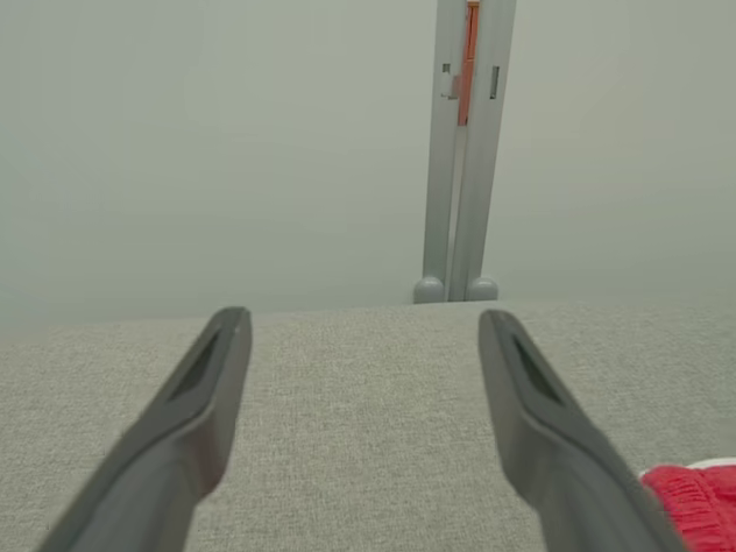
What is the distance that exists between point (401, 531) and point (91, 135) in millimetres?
565

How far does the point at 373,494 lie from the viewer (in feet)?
0.829

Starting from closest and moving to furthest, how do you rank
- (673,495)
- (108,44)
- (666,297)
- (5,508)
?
(673,495), (5,508), (666,297), (108,44)

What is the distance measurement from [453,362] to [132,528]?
29.9 centimetres

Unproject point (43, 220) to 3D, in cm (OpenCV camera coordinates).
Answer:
(-38.1, -6.6, 65.5)

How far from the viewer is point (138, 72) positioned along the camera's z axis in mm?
599

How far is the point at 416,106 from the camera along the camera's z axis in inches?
25.66

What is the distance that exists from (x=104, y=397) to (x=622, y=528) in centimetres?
31.2

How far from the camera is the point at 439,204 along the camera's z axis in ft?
2.320

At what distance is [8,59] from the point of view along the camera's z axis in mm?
576

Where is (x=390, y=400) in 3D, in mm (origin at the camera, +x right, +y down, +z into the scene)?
(12, 68, 314)

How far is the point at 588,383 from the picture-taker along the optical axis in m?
0.328

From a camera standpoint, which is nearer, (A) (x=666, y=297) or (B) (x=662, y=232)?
(A) (x=666, y=297)

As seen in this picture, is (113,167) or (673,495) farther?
(113,167)

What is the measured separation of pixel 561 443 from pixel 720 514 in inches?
6.02

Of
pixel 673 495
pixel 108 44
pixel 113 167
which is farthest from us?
pixel 113 167

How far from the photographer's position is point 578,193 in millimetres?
713

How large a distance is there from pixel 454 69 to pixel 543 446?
24.21 inches

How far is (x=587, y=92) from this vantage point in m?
0.658

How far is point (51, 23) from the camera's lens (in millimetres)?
568

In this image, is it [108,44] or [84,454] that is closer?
[84,454]

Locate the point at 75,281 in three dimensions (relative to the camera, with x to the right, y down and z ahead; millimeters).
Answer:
(-364, 6, 693)

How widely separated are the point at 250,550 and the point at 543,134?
0.584m
